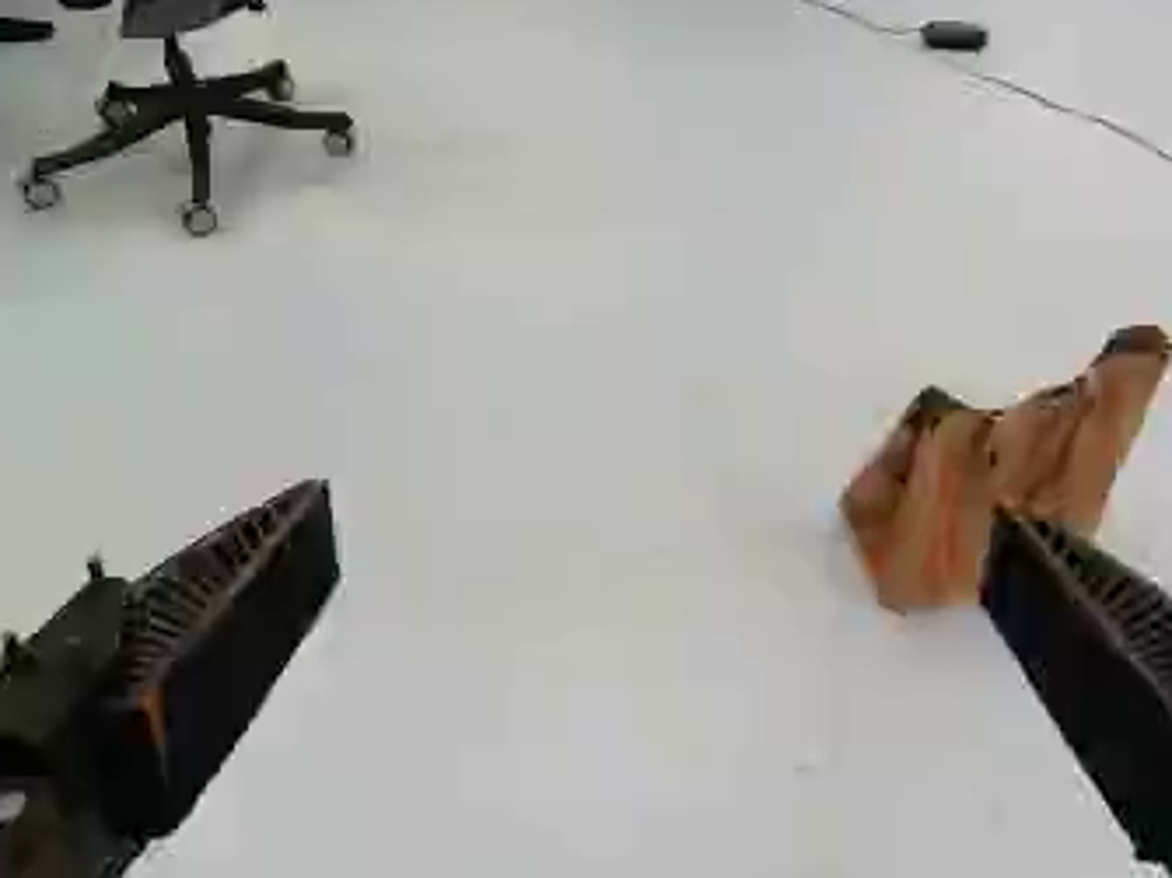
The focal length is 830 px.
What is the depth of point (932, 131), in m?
2.184
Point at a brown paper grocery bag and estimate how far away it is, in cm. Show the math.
Pixel: (1040, 456)
Opposite edges: (854, 539), (1148, 408)
Size in pixels = sqrt((1148 - 854)**2 + (539 - 408)**2) = 322 px
True size ~ 41.6 cm
Distance = focal length * true size / size in pixels = 830 * 41.6 / 322 = 107.2 cm
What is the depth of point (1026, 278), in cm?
170.4
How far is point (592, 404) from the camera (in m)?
1.405
